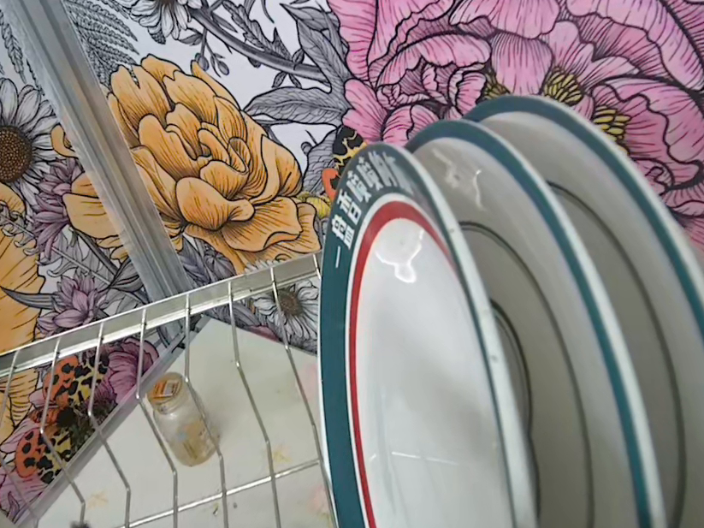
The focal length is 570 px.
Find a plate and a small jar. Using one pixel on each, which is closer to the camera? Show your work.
Plate: at (393, 406), depth ≈ 21.0 cm
Small jar: at (188, 435), depth ≈ 56.8 cm
Comparison: 21.0 < 56.8
Answer: plate
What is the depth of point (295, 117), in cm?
49.6
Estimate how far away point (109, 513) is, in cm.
59.1
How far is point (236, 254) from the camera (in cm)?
66.7
